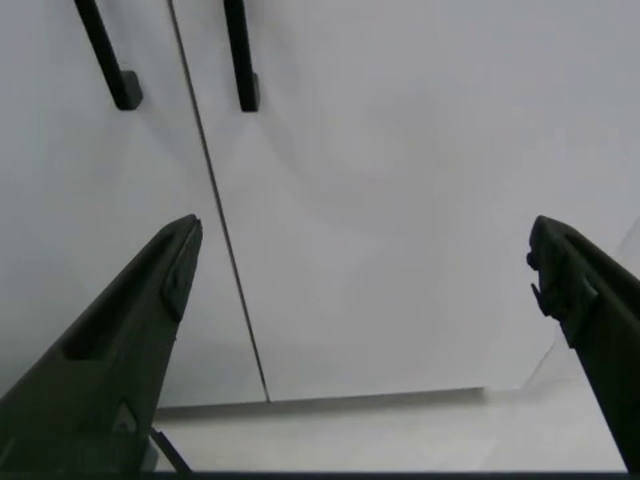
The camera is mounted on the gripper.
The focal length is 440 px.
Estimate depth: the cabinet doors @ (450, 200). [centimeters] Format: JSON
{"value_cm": 37.4}

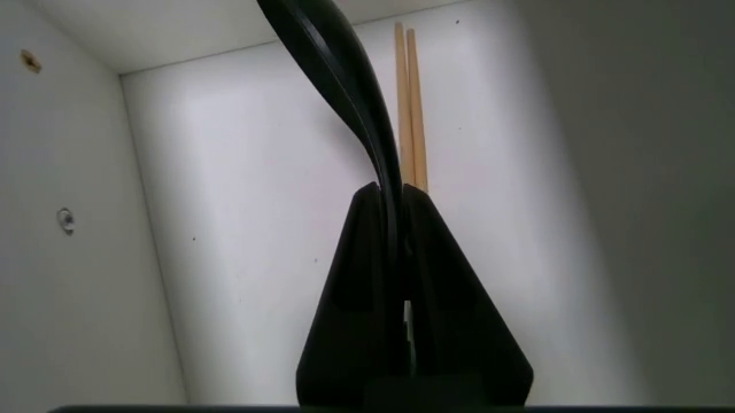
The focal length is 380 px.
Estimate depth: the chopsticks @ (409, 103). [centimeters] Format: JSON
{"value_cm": 19.9}

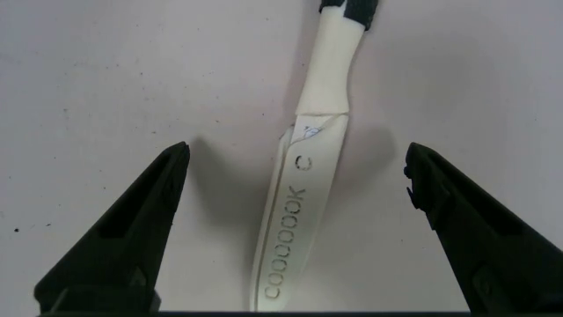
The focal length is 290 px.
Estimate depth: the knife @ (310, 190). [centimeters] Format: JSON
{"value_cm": 12.8}

